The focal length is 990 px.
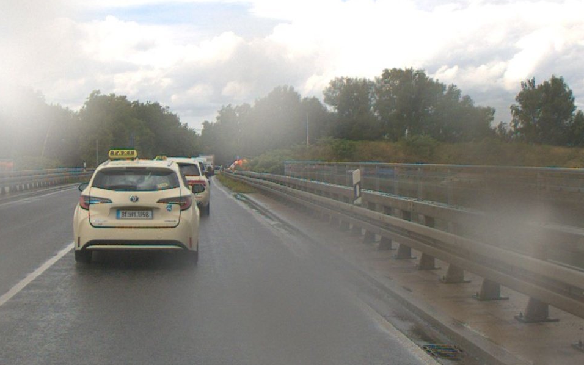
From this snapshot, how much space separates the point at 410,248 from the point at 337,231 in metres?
5.00

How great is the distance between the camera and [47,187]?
157 feet

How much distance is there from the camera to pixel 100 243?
12851mm

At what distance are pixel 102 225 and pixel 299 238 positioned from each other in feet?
21.3

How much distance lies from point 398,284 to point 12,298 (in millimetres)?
4365

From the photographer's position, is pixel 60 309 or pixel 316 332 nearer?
pixel 316 332

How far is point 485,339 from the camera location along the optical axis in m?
8.12

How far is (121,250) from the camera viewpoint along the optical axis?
1286 cm

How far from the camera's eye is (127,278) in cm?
1280

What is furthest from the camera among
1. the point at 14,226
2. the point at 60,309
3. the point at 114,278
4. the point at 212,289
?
the point at 14,226

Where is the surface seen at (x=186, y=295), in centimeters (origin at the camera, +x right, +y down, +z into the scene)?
(-117, 120, 1093)

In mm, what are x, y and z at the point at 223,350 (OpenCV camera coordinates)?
(-562, 1294, 8016)

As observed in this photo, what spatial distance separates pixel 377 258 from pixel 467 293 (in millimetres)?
3833

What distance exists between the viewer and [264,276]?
41.3 feet

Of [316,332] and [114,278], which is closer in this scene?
[316,332]

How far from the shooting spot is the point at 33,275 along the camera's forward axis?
12.4 m

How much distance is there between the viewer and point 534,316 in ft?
29.3

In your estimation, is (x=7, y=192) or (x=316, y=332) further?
(x=7, y=192)

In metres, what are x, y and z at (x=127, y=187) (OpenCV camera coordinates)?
(-2.18, 0.07, 13.01)

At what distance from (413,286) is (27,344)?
16.5 feet

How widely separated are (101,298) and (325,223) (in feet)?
38.3

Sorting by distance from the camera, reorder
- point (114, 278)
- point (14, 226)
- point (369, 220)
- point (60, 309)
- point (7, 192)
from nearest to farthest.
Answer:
point (60, 309), point (114, 278), point (369, 220), point (14, 226), point (7, 192)

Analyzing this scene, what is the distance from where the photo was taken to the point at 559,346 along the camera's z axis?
7758 millimetres
